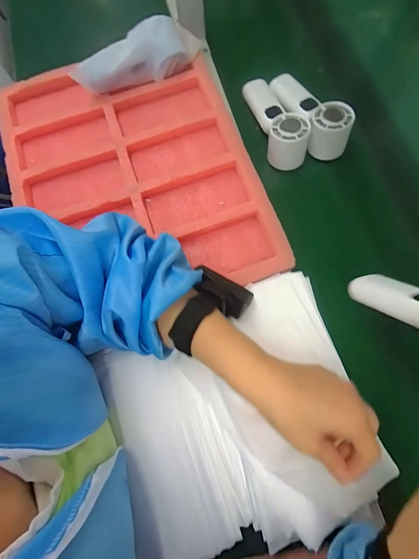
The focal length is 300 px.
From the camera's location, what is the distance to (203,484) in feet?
1.143

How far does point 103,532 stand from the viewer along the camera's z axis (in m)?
0.250

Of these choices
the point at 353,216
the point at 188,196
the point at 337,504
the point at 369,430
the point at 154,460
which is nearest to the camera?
the point at 369,430

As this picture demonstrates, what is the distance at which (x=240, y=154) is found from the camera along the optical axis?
41.4cm

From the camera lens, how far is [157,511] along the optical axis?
13.84 inches

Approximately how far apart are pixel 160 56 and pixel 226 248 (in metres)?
0.311

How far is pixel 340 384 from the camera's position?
0.263 m

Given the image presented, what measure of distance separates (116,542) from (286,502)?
0.155 m

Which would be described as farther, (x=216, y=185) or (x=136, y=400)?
(x=216, y=185)

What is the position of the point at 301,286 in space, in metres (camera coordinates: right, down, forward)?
(0.111, 0.007, 0.365)

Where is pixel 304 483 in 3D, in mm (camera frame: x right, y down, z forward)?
(89, 191, 293)

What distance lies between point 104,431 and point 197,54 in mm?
536

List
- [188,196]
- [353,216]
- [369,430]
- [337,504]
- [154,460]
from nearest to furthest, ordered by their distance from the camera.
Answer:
[369,430] < [337,504] < [154,460] < [188,196] < [353,216]

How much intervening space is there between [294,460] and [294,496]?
0.031 meters

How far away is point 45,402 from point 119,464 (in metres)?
0.119

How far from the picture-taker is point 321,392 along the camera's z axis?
26.0cm

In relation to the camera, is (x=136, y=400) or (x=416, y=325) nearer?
(x=416, y=325)

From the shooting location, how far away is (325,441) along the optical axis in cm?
27.4

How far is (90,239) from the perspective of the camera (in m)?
0.277

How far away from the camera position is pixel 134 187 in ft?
1.346

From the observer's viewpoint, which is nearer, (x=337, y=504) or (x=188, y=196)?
(x=337, y=504)

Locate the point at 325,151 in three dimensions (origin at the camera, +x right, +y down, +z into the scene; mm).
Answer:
(166, -185, 430)

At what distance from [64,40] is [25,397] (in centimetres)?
100.9
